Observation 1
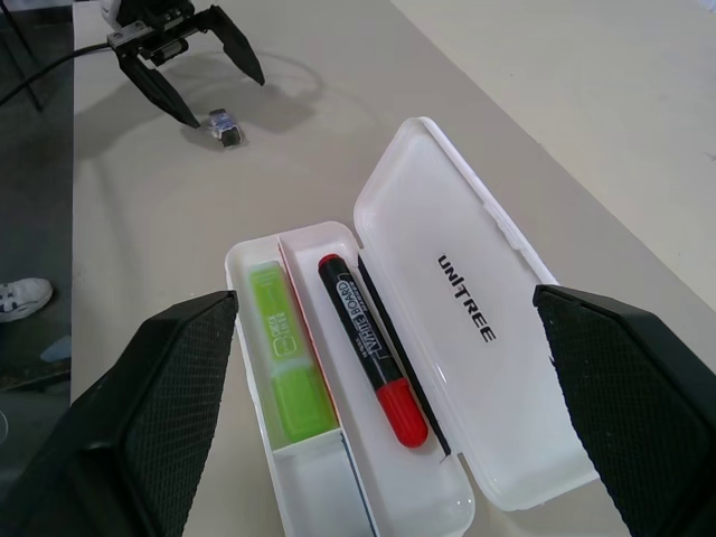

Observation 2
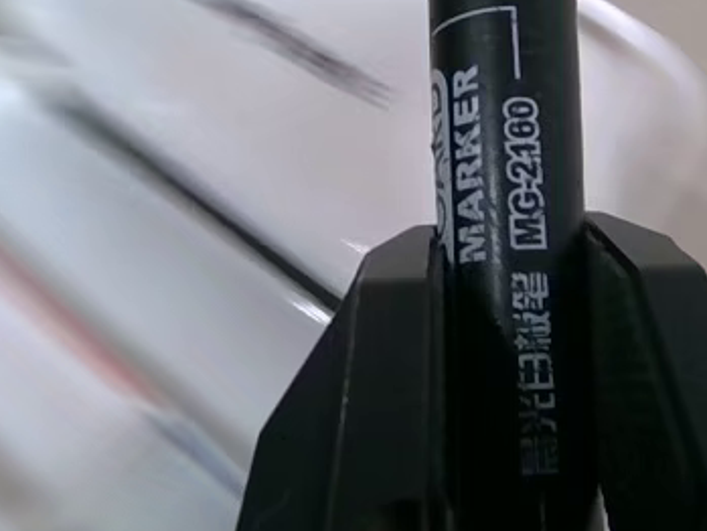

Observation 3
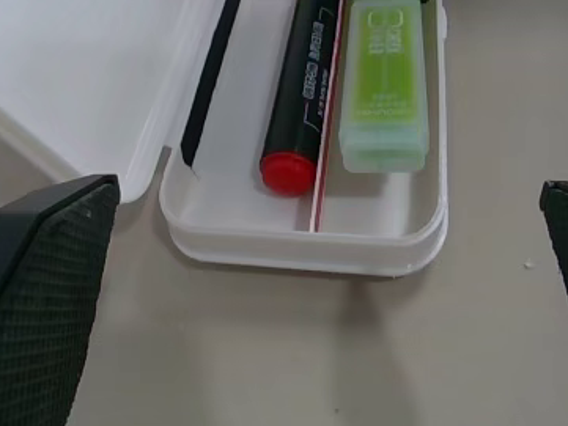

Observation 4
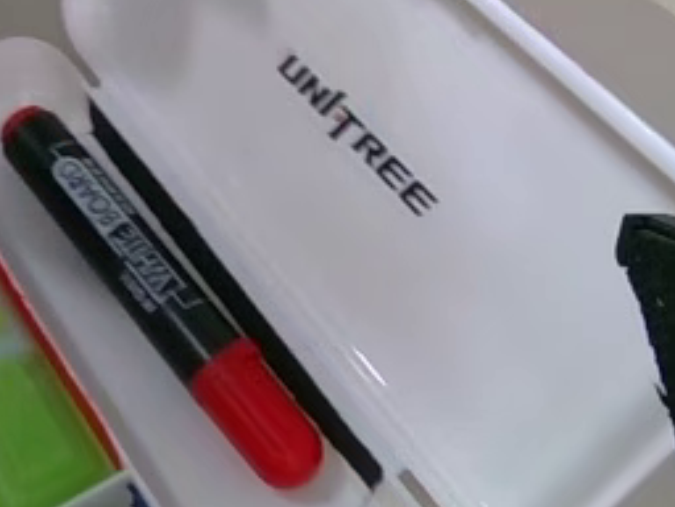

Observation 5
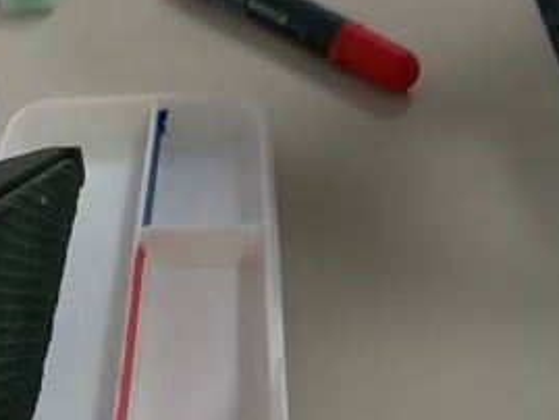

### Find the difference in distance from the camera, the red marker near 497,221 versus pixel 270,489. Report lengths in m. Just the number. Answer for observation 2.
0.021

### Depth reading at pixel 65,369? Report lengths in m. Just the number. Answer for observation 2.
0.208

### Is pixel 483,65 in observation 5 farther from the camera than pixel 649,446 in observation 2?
yes

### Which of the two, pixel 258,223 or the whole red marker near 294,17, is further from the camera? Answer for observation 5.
whole red marker near 294,17

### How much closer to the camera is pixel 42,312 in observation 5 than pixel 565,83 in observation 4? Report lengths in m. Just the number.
0.122

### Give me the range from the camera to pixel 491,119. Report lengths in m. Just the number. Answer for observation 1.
0.413

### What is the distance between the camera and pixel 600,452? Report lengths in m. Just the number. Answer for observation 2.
0.079

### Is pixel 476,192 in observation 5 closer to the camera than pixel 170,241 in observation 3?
no

